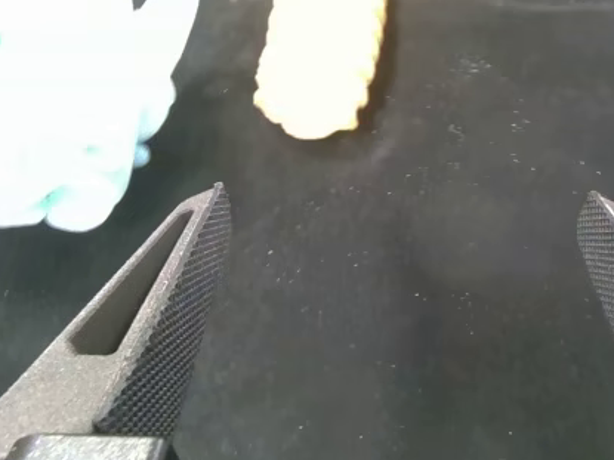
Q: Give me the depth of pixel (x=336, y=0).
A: 27.8 centimetres
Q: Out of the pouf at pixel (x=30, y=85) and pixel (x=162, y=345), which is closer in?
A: pixel (x=162, y=345)
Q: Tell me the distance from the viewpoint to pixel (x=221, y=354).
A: 21.7 centimetres
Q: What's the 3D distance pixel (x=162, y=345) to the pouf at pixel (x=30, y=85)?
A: 14.1 centimetres
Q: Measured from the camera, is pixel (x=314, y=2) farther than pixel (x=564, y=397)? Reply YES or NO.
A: YES
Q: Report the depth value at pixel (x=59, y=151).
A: 20.0 centimetres
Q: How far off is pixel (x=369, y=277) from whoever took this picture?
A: 22.4 centimetres
